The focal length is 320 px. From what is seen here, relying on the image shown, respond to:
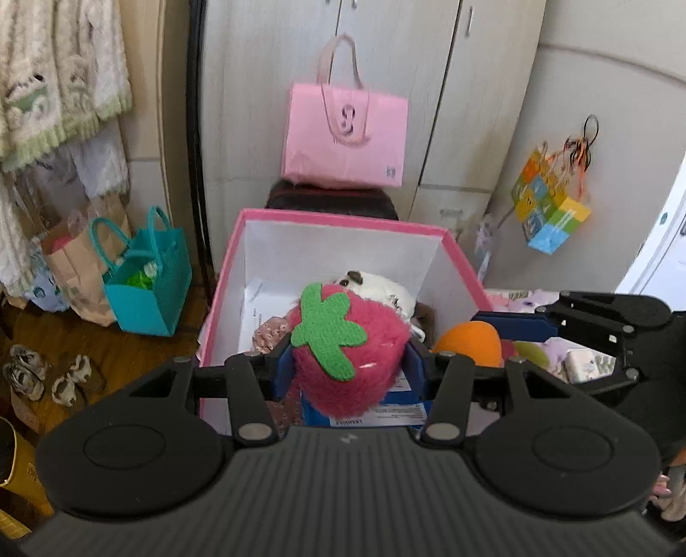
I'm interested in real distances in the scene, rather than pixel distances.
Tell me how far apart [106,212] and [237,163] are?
0.447m

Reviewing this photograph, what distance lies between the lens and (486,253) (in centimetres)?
113.7

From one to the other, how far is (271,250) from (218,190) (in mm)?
718

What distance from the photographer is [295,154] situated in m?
0.764

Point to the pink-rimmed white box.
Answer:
[343, 220]

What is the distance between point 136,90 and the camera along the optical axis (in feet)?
2.378

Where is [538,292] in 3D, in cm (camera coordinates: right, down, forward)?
(31.2, 4.7, 45.3)

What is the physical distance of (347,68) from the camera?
0.765 meters

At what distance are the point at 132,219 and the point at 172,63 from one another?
58.5cm

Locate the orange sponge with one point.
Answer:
(469, 342)

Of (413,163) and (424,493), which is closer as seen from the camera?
(424,493)

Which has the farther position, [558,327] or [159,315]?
[159,315]

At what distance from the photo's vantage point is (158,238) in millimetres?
867

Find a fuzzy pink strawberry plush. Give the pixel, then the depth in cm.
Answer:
(355, 355), 12.5 cm

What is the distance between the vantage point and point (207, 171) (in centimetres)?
86.7

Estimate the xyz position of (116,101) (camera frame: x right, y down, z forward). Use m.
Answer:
(-0.619, -0.437, 0.611)

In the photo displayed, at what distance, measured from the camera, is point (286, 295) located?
1.126 ft

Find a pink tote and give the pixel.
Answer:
(345, 133)

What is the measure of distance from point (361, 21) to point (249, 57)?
1.030 feet

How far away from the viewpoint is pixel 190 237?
3.616ft

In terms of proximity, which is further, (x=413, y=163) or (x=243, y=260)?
(x=413, y=163)

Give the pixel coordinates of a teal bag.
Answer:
[148, 282]
